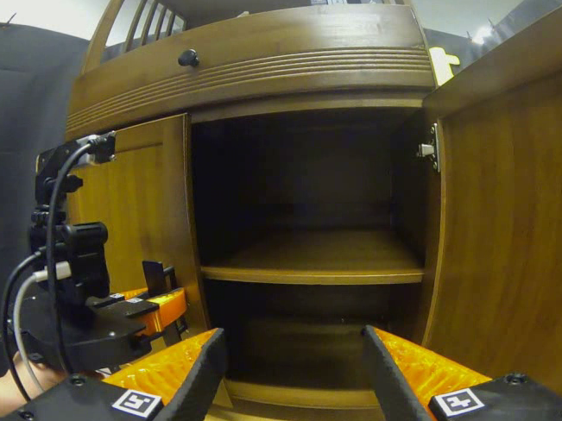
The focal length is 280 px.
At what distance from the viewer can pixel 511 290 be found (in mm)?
124

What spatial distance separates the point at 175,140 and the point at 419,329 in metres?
0.405

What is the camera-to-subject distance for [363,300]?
26.98 inches

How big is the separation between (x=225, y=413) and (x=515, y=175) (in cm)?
64.5

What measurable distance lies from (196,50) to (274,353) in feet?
2.177

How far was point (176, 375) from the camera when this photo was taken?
0.296 feet

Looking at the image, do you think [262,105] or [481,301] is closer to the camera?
[481,301]

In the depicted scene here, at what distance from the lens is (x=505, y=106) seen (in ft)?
0.393

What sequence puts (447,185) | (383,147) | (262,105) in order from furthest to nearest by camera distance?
(383,147) → (262,105) → (447,185)

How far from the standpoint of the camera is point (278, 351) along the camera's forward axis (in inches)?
22.04

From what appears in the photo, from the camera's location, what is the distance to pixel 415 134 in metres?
0.324

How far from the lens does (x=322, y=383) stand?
0.430 metres

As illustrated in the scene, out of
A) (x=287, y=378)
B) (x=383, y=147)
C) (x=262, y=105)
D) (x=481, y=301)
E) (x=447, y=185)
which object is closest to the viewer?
(x=481, y=301)

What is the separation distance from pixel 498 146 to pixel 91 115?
0.506 meters

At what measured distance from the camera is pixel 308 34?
26.1 cm

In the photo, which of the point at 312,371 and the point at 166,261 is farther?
the point at 312,371

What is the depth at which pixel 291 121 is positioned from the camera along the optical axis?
14.76 inches

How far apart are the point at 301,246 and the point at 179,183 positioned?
0.253 m

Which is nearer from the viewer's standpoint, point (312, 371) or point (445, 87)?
point (445, 87)

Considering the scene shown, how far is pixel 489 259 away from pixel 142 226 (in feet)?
1.236

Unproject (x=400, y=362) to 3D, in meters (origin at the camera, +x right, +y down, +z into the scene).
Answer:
(0.052, 0.076, 0.096)

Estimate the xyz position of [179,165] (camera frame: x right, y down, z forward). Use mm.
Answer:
(-121, -61, 309)

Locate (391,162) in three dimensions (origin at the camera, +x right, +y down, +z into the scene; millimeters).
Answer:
(259, -130, 606)
